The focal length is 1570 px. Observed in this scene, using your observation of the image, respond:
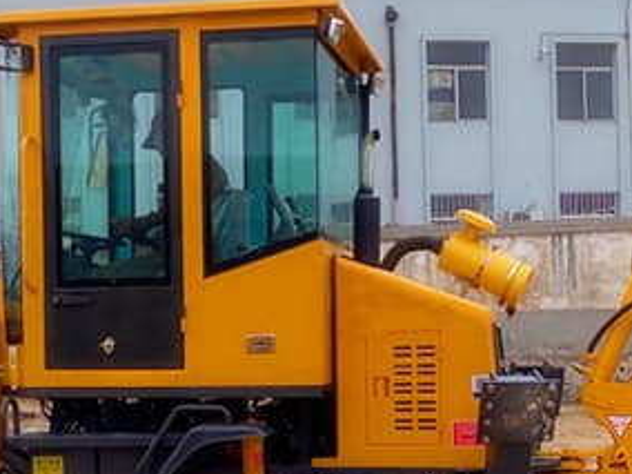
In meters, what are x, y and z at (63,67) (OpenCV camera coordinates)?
(-1.08, -0.73, 6.72)

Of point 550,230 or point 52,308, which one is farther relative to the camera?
point 550,230

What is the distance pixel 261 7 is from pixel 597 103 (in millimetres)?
23781

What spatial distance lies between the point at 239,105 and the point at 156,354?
111 centimetres

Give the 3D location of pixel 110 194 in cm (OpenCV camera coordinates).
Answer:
(-88, -18, 671)

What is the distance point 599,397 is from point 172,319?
72.1 inches

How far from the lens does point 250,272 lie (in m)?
6.60

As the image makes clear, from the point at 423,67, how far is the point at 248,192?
2207cm

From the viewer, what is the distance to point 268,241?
6642 millimetres

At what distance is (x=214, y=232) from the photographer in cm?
660

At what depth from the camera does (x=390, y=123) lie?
28673 millimetres

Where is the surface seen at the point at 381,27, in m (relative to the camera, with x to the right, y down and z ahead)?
(1.14, -3.69, 28.20)

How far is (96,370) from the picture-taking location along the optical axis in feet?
21.8

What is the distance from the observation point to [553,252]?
1865 cm

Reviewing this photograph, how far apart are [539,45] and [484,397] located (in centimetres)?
2335

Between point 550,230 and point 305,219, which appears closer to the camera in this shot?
point 305,219

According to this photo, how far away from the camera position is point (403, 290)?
261 inches

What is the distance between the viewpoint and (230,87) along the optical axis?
6655 mm

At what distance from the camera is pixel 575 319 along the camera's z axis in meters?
18.6

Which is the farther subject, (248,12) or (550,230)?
(550,230)

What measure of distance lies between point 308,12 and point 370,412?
1695 millimetres
